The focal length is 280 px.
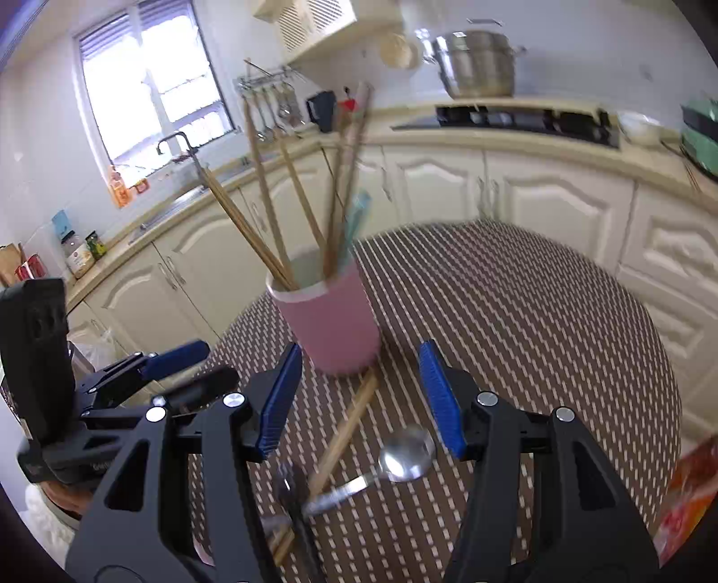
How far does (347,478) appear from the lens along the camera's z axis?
179 millimetres

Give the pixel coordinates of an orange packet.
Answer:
[686,489]

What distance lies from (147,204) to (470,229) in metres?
1.635

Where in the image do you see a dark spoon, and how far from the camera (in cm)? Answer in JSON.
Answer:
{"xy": [292, 493], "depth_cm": 16.7}

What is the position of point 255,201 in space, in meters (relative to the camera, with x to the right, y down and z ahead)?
(-0.444, -0.316, 1.081)

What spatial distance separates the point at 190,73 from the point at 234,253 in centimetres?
128.0

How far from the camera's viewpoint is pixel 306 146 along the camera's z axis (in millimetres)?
1137

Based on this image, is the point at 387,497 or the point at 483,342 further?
the point at 483,342

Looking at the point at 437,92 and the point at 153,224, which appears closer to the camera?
the point at 153,224

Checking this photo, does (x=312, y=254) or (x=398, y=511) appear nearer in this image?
(x=398, y=511)

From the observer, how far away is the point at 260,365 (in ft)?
0.992

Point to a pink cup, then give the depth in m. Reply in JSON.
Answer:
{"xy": [330, 323], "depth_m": 0.225}

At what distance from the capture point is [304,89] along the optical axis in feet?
4.941

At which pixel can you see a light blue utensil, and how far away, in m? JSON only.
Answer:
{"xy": [354, 215], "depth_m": 0.181}

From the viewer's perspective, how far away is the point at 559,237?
0.565m

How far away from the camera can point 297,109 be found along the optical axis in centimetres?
153.2

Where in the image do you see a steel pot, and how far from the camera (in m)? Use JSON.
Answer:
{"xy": [475, 62], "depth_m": 0.618}

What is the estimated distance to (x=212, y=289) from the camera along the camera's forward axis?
1.076m

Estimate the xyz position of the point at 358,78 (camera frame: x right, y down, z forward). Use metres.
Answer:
(-0.013, -1.255, 1.427)

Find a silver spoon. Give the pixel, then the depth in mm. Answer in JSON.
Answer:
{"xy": [406, 453], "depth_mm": 185}

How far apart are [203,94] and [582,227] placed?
1979mm

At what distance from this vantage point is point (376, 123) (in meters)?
1.138

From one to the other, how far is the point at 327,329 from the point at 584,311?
0.271m
